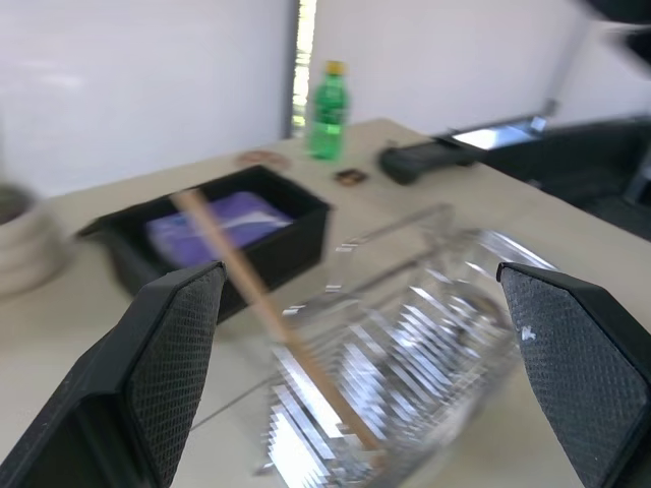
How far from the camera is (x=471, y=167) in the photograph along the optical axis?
2.592 feet

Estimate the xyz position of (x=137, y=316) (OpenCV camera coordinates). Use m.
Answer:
(-0.032, 0.012, 0.069)

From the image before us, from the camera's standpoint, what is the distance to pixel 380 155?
70.6cm

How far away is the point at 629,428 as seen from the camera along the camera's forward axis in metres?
0.060

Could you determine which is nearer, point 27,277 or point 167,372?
point 167,372

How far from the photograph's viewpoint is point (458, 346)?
385 mm

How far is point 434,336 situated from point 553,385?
1.055 feet

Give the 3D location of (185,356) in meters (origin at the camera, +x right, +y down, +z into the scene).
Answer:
(-0.027, 0.021, 0.077)

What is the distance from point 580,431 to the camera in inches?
2.82

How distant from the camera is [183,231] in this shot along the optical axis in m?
0.410

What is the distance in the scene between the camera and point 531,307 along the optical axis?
89mm

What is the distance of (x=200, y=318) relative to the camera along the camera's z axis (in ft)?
0.284

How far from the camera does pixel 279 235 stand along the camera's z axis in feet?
1.313

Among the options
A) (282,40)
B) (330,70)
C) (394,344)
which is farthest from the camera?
(282,40)

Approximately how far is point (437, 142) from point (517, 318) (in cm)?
74.6

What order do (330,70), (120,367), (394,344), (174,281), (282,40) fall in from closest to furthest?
1. (120,367)
2. (174,281)
3. (394,344)
4. (330,70)
5. (282,40)

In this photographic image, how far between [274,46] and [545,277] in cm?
91.2

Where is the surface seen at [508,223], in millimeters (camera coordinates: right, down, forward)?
(285, -35, 624)

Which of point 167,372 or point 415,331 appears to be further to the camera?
point 415,331

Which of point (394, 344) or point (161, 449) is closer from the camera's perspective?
point (161, 449)

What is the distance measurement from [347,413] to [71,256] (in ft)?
1.304

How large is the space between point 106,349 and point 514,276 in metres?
0.087

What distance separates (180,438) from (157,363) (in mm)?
18
